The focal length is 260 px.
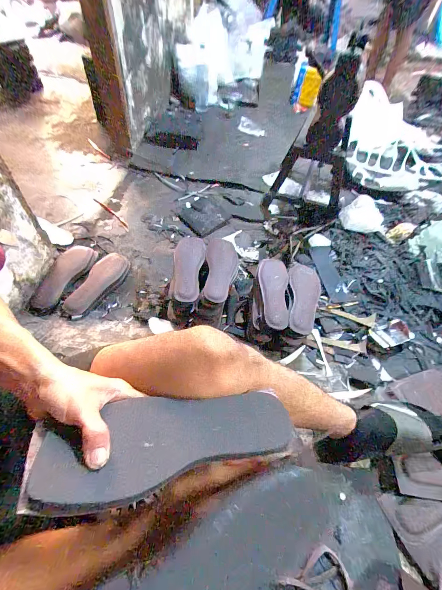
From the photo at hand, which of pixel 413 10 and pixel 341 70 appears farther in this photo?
pixel 413 10

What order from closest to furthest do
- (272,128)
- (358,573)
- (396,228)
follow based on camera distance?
1. (358,573)
2. (396,228)
3. (272,128)

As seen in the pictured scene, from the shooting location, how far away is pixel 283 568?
1.428ft

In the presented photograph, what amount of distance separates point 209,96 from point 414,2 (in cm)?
120.6

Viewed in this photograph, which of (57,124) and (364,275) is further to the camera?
(57,124)

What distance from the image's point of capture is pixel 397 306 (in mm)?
795

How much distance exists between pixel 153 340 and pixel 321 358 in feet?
1.840

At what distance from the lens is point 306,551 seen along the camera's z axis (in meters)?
0.452

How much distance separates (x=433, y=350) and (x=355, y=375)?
25.0 centimetres

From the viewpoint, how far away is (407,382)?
0.646 metres

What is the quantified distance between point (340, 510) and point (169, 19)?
2738mm

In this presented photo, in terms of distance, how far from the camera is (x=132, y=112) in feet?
4.238

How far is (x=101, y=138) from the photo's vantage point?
1478mm

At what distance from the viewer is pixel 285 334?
682 millimetres

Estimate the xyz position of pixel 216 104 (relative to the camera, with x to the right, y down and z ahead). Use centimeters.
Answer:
(-2.8, -122.5, 167.1)

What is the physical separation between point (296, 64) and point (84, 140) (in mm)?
1223

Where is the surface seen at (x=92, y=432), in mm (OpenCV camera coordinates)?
(-116, 124, 234)

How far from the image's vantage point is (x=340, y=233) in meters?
1.016

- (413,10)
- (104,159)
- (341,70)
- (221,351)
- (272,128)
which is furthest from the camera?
(272,128)

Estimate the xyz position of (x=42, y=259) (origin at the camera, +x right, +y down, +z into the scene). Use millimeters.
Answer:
(-537, -107, 780)

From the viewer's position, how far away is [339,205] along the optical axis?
1040 mm

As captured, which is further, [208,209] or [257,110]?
[257,110]

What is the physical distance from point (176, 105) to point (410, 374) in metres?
2.020
